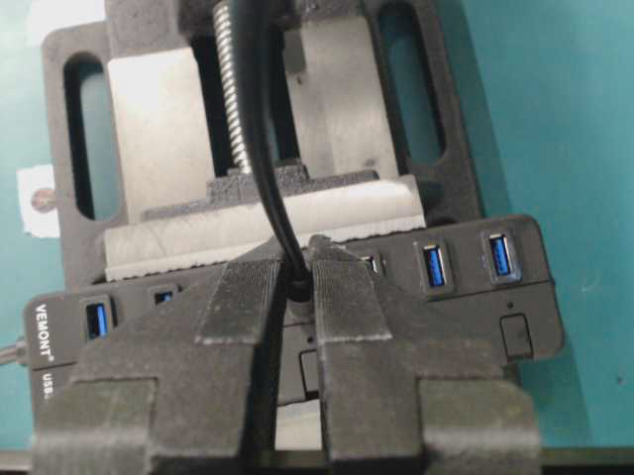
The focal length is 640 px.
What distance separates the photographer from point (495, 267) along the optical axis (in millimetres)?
196

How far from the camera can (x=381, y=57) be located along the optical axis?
0.249 m

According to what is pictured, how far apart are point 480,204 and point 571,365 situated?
70 mm

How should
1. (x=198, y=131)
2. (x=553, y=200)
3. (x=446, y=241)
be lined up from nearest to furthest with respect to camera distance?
1. (x=446, y=241)
2. (x=198, y=131)
3. (x=553, y=200)

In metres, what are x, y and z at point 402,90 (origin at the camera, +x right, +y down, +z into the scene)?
(0.037, -0.064, 0.263)

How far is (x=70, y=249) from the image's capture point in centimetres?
24.4

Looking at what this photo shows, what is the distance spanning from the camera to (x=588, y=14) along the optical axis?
0.872 ft

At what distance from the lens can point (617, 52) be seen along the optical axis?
0.863 feet

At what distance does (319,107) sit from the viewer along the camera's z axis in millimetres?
231

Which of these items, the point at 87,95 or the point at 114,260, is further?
the point at 87,95

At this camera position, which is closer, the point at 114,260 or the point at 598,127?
the point at 114,260

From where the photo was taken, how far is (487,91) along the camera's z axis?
0.857ft

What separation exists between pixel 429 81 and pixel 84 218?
145mm

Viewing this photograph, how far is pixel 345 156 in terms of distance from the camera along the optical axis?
228 millimetres

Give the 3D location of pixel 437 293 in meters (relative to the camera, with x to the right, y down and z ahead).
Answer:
(0.037, 0.014, 0.193)

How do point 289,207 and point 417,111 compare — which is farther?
point 417,111

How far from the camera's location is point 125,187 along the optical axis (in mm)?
227

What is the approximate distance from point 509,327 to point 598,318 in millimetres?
74

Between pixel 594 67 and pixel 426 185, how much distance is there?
8.9cm

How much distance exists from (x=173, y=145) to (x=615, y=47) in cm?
18.3

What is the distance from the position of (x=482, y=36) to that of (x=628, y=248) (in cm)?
10.3

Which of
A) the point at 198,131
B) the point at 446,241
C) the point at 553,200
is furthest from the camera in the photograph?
the point at 553,200

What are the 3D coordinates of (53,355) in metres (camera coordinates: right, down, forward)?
(-0.077, 0.033, 0.191)
